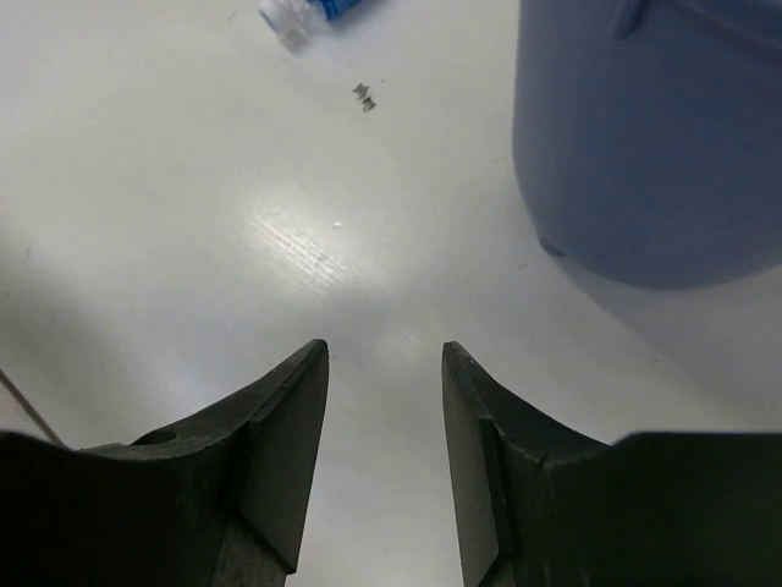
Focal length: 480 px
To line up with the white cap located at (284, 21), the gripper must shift left.
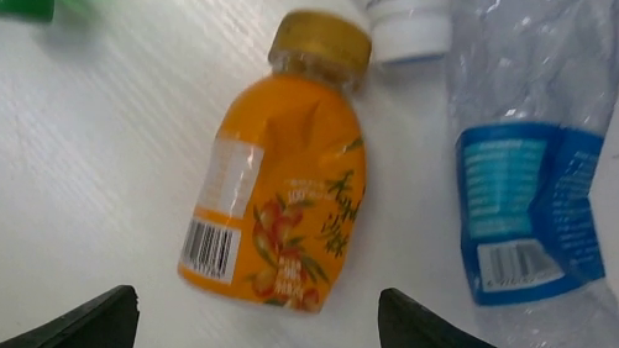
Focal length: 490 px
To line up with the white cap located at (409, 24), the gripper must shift right.
